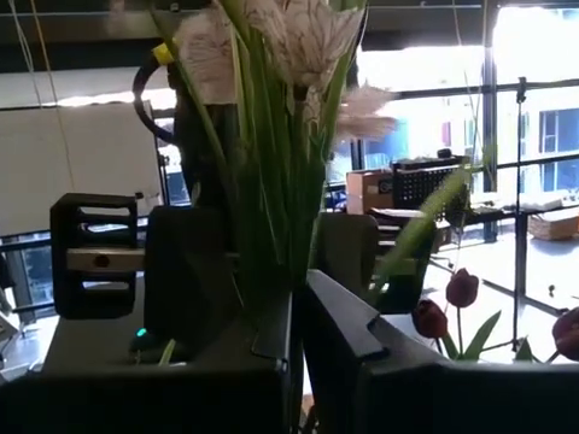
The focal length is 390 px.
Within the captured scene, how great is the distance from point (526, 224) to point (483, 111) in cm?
196.8

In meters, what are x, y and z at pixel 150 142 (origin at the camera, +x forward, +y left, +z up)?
(3.122, 1.136, 0.603)

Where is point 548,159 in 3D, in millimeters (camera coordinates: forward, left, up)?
(4675, -2986, 663)

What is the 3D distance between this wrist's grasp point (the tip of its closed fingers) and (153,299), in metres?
0.074

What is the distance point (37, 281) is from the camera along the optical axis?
2.984 metres

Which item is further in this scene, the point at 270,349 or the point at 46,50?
the point at 46,50

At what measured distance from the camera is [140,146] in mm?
3099

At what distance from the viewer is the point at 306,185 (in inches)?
4.38

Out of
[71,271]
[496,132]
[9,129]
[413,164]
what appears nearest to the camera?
[71,271]

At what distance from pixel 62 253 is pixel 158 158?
313.9 cm

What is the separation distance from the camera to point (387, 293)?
0.659 feet

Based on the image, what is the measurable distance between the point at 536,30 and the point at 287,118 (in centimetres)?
555.3

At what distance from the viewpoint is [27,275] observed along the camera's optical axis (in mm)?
2964

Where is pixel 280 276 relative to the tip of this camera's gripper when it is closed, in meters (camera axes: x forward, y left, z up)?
(-0.014, 0.007, 0.004)

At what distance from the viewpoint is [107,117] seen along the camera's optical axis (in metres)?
3.055

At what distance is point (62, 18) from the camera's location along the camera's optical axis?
3.153m

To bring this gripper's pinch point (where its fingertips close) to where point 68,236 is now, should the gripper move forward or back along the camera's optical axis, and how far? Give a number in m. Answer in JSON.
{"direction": "forward", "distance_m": 0.057}

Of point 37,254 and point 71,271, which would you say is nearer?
point 71,271

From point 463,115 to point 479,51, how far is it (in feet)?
2.440

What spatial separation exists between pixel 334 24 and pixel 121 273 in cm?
13.3

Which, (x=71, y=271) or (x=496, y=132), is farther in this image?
(x=496, y=132)

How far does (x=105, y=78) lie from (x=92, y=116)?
0.461 meters

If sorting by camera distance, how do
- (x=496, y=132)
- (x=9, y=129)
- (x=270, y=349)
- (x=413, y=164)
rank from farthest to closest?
(x=496, y=132) > (x=9, y=129) > (x=413, y=164) > (x=270, y=349)

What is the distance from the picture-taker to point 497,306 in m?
3.108

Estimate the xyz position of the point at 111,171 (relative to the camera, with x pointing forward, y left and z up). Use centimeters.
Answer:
(302.3, 141.4, 35.9)

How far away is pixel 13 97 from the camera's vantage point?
3.100 metres

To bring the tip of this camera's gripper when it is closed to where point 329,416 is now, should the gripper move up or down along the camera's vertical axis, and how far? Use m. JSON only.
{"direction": "down", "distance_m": 0.021}
